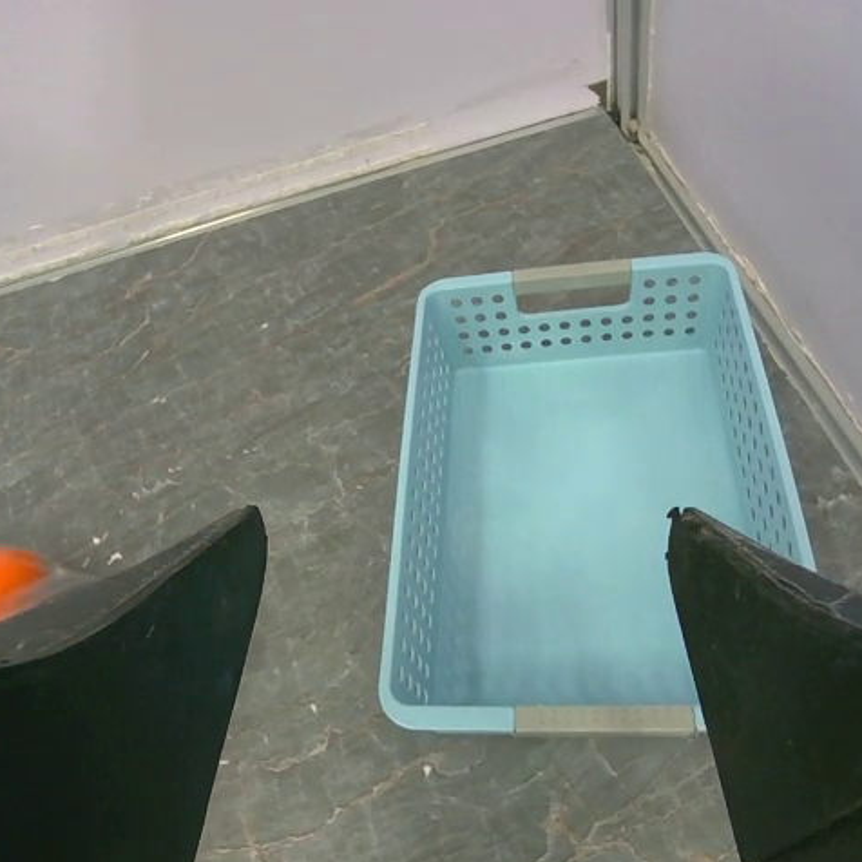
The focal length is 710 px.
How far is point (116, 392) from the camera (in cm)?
60.0
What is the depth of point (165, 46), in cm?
61.5
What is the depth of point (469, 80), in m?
0.706
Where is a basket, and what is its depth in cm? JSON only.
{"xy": [558, 426], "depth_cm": 50.3}
